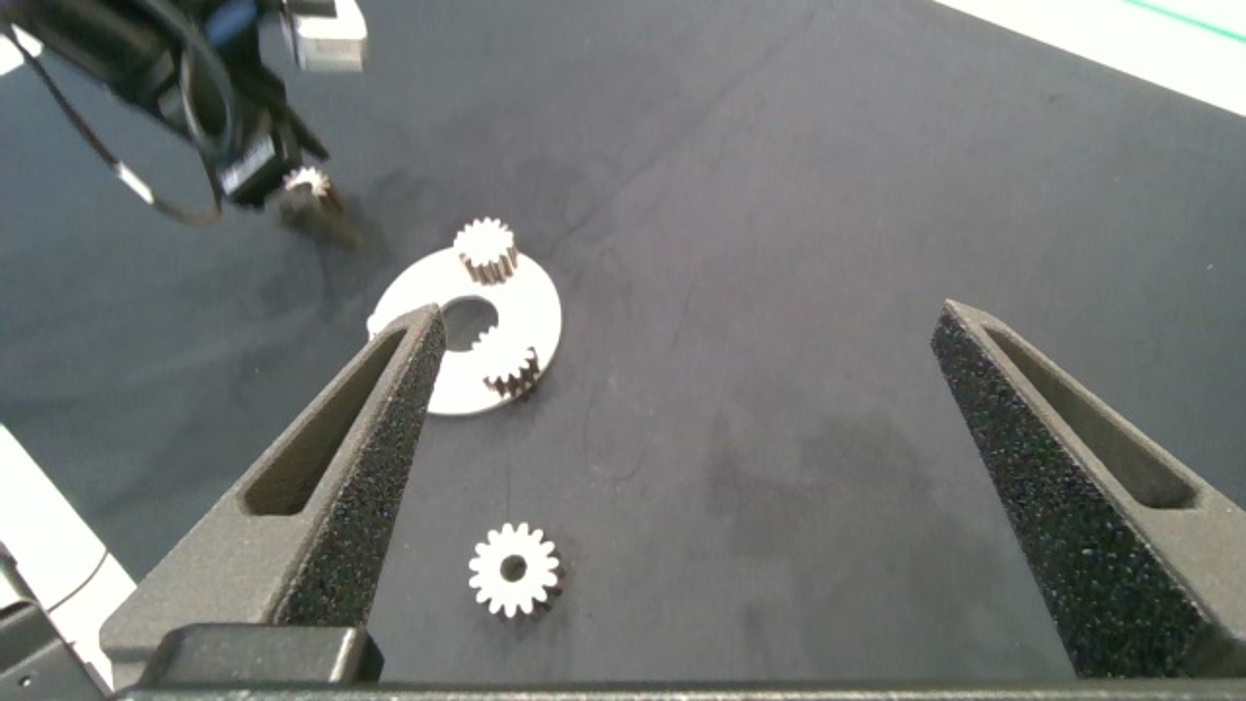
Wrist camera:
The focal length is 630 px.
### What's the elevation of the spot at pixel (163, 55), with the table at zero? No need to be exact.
170 millimeters

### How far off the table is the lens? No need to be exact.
393 millimeters

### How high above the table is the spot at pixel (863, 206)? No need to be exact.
0 millimeters

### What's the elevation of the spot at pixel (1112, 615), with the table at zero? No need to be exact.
307 millimeters

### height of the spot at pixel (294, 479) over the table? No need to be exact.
312 millimeters

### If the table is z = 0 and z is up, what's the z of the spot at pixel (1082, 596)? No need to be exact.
303 millimeters

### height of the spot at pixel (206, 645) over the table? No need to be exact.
328 millimeters

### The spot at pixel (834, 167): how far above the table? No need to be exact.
0 millimeters

